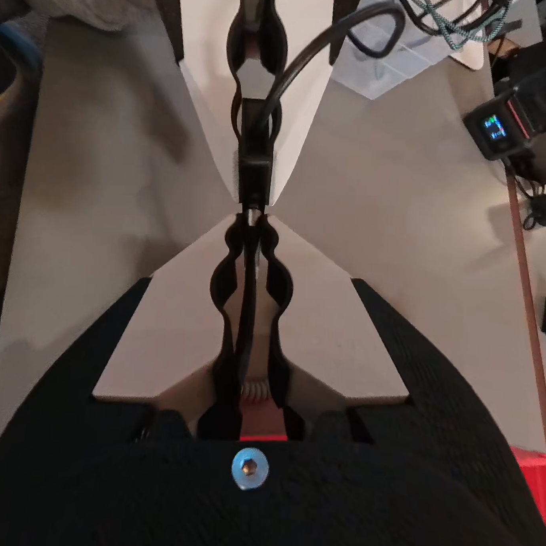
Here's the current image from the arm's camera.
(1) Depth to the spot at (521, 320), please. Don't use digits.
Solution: four hundred fifty-five millimetres
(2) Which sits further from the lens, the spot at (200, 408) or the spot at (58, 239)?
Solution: the spot at (58, 239)
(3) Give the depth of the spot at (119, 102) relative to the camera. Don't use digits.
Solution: two hundred forty-three millimetres
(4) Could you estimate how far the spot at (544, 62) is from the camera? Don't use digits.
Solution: five hundred forty-one millimetres
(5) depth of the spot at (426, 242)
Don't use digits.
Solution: three hundred ninety-one millimetres
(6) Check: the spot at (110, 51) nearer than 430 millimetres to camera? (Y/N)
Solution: Y
